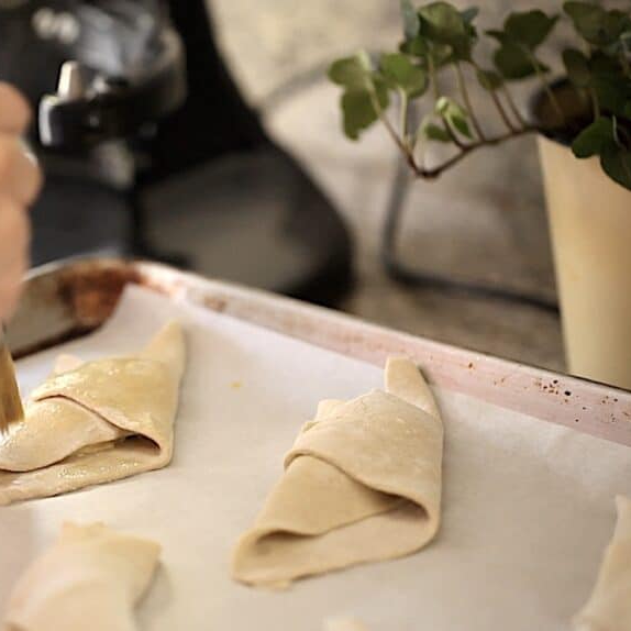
> Is the surface at (240, 316) farther from the camera than the surface at (484, 500), or is it the other way around?
The surface at (240, 316).
> How far is the rolled puff pastry near (352, 486) from where the picture was taken, in mm?
670 millimetres.
> Need depth of the surface at (218, 422) from the camera. (Unit: mm)
749 millimetres.
> Estimate the true distance between the rolled puff pastry near (352, 486) and the surface at (218, 422). (Unit: mm)
93 millimetres.
> From where this photo was taken, how far away is the surface at (298, 505), in mm?
659 millimetres.
> Calculate the distance from the surface at (484, 500) to the surface at (298, 505). (Unit: mm)
75 millimetres.
